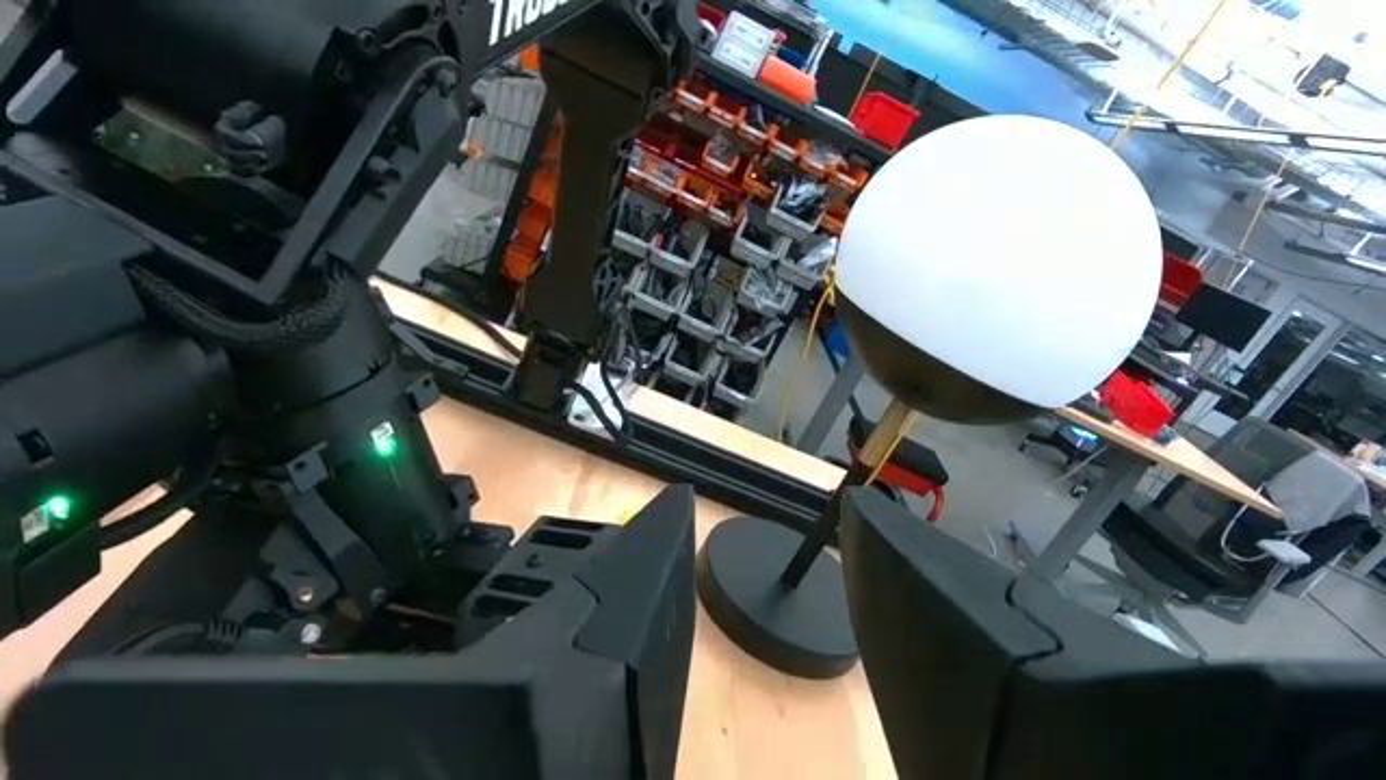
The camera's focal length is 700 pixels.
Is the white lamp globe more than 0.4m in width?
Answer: no
